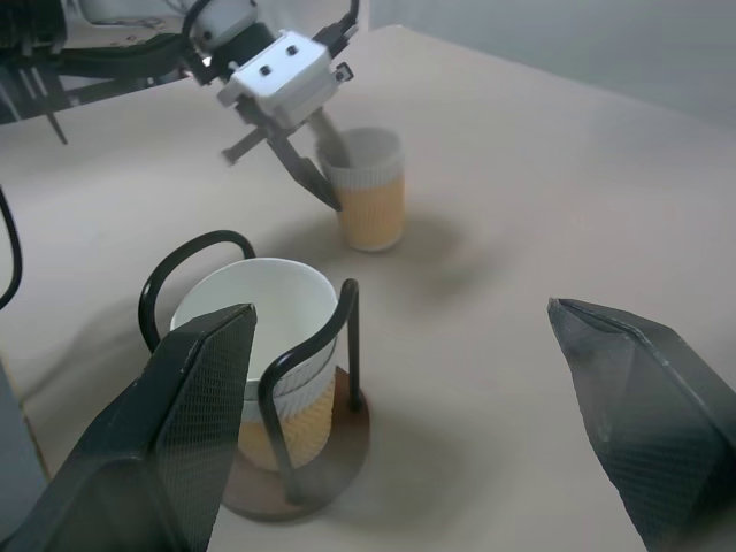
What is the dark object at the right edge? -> A gripper finger
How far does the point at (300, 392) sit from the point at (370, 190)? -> 7.6 inches.
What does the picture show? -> A robot arm's gripper holds a white and tan cup on a pale table, while nearer the camera similar cups sit stacked in a black wire holder with a round brown base, between the dark fingers of another gripper.
